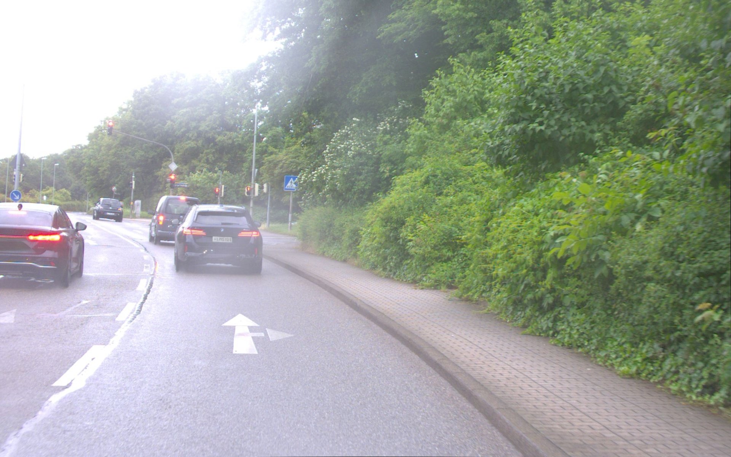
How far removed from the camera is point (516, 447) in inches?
327

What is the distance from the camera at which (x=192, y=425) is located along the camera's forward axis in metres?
8.97

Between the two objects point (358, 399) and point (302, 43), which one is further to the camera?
point (302, 43)

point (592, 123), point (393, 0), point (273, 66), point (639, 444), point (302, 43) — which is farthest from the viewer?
point (302, 43)

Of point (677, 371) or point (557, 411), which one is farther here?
point (677, 371)

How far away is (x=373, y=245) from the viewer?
3025 centimetres

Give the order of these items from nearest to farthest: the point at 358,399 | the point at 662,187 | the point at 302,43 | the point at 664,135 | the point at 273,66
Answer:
the point at 358,399
the point at 662,187
the point at 664,135
the point at 273,66
the point at 302,43

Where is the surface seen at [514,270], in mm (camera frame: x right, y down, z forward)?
(1862, 569, 16039)

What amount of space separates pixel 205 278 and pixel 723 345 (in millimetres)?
16626

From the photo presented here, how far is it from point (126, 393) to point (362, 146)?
2893 cm

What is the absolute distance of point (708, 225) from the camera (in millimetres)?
10504

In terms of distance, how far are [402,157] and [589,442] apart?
99.0ft

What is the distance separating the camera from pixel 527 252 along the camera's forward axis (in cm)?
1529

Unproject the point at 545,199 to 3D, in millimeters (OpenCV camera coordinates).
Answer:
(2148, -286, 15337)

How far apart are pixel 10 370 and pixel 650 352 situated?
5.74m

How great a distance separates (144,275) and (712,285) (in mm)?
17352

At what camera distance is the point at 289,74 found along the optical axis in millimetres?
44858

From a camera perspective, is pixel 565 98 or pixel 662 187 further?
pixel 565 98

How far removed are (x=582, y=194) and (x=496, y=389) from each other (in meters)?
4.70

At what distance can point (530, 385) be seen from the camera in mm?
10518

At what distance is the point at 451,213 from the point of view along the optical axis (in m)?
24.9

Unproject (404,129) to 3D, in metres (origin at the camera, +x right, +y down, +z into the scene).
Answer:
(1.23, -2.79, 38.91)

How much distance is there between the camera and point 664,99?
566 inches
